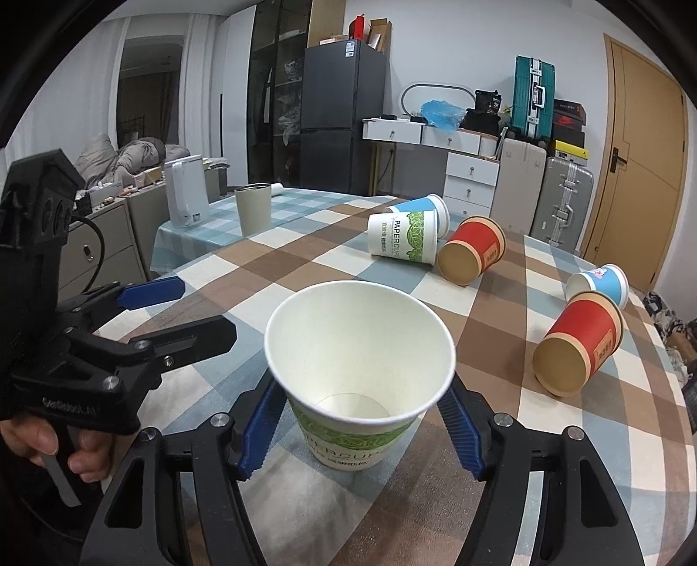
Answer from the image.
1. Point to any table.
(227, 270)
2. Where in the image can you see a red cup?
(473, 250)
3. Which sits closer to the camera, the green-and-white paper cup @ (360, 362) or the point at (181, 165), in this frame?
The green-and-white paper cup @ (360, 362) sits closer.
4. Work out how far the point at (136, 278) is from the camera's viewpoint. (Unit: millimeters)
The camera is 788mm from the point at (136, 278).
5. Compute the depth of the point at (246, 96) in camera coordinates. (Unit: millimeters)
1998mm or so.
